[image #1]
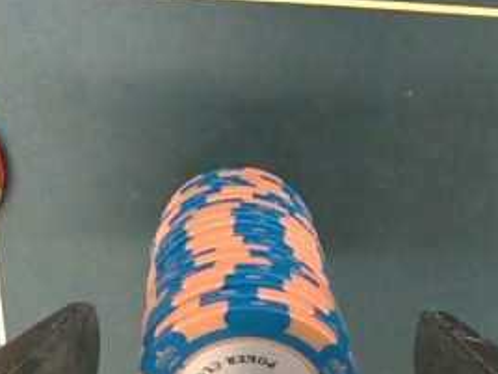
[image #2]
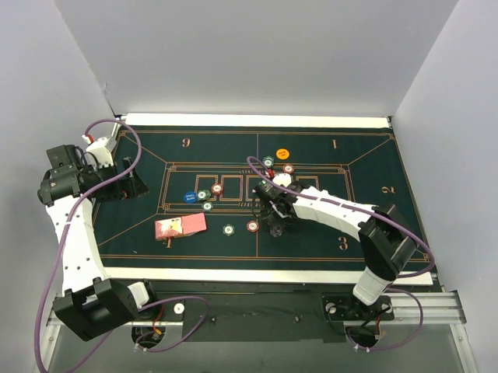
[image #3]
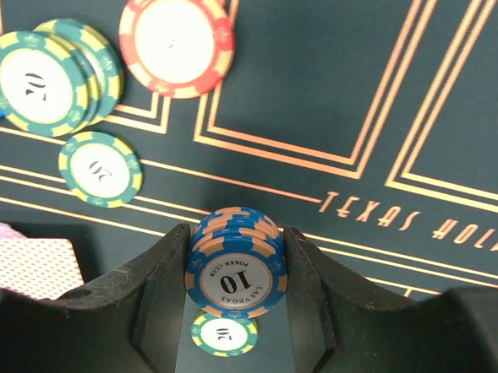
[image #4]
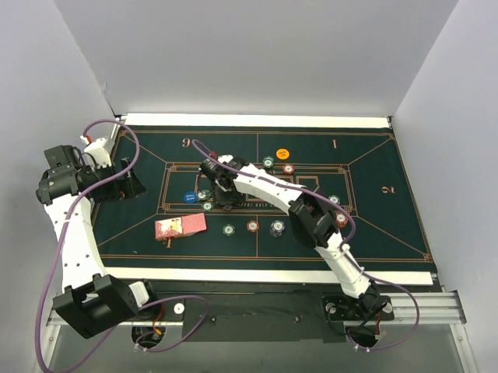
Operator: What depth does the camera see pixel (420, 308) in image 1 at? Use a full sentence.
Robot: From where the picture was taken, pixel (420, 308) in image 1 is about 19.7 centimetres away.
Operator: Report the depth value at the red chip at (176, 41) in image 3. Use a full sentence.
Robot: The distance from the camera to the red chip at (176, 41) in image 3 comes out to 11.7 centimetres.
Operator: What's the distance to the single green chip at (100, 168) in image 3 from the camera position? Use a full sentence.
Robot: The estimated depth of the single green chip at (100, 168) in image 3 from the camera is 15.5 centimetres.
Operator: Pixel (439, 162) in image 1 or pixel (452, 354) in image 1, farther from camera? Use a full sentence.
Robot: Comparing how far pixel (439, 162) in image 1 and pixel (452, 354) in image 1 are from the camera, the farther is pixel (439, 162) in image 1.
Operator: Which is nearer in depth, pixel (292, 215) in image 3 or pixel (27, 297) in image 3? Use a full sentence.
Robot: The nearer to the camera, of pixel (292, 215) in image 3 and pixel (27, 297) in image 3, is pixel (27, 297) in image 3.
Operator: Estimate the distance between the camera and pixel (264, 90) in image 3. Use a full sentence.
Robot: The distance from the camera to pixel (264, 90) in image 3 is 14.0 centimetres.
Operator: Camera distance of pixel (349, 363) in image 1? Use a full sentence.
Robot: Relative to the camera, pixel (349, 363) in image 1 sits at a depth of 12.5 centimetres.
